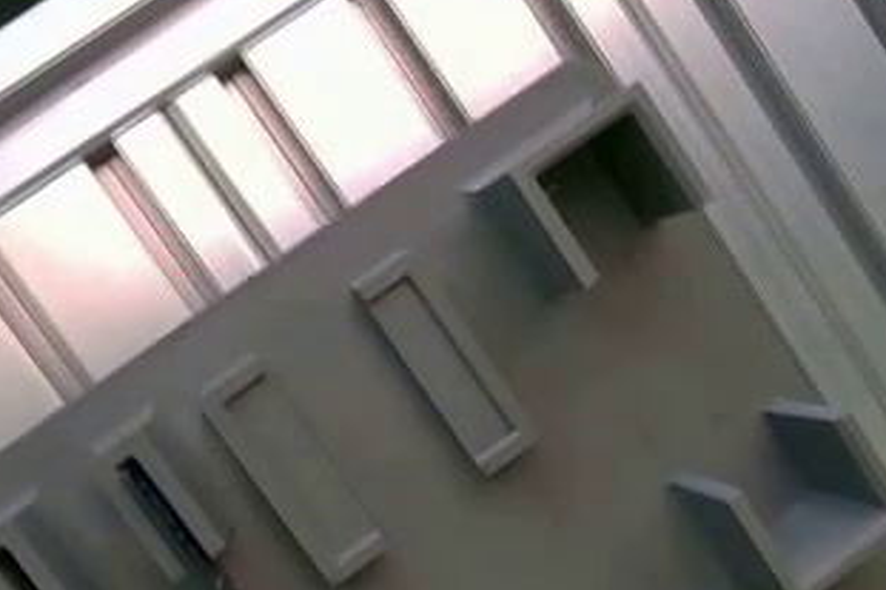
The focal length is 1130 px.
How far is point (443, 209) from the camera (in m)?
0.294
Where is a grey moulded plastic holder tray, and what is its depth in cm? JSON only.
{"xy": [838, 511], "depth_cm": 29.0}
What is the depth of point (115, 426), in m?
0.284
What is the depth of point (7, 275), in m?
0.286
